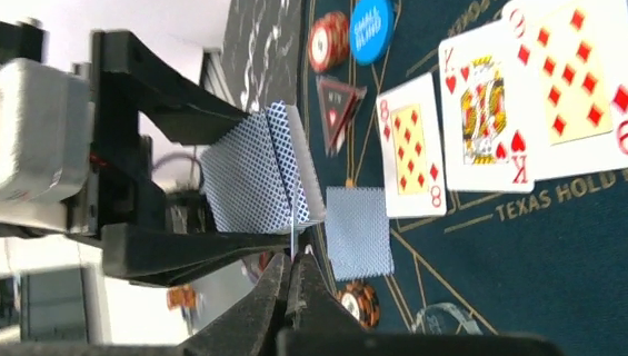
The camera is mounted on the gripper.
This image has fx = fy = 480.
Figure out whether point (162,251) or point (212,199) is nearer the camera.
point (162,251)
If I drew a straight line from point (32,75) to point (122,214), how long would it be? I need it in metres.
approx. 0.105 metres
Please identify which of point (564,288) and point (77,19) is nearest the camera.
point (564,288)
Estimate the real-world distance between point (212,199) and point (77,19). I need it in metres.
approx. 0.473 metres
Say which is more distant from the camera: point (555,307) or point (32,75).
point (555,307)
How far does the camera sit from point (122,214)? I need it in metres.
approx. 0.244 metres
